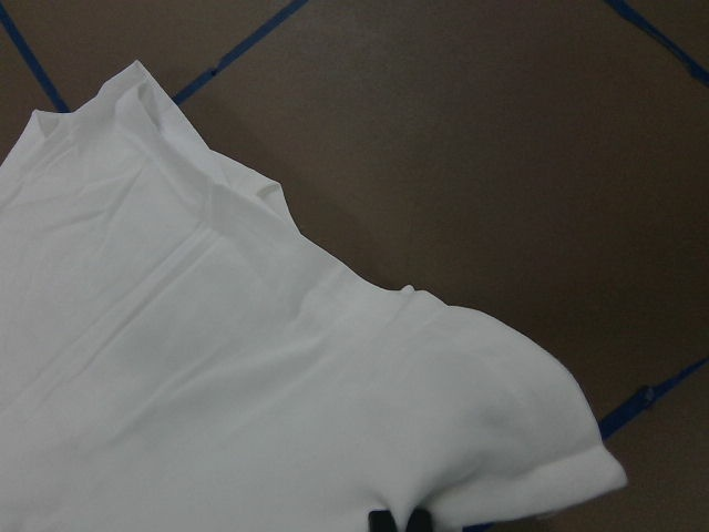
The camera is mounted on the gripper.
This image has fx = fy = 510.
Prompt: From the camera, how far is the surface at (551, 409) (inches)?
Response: Roughly 9.9 inches from the viewpoint.

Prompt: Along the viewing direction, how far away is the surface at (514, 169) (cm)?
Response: It's 36.0 centimeters away.

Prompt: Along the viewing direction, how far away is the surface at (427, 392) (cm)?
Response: Looks like 27.8 centimeters.

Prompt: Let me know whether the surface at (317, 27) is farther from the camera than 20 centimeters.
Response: yes

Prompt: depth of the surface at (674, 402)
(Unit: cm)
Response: It's 30.9 centimeters away.

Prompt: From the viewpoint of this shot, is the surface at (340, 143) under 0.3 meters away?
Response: no

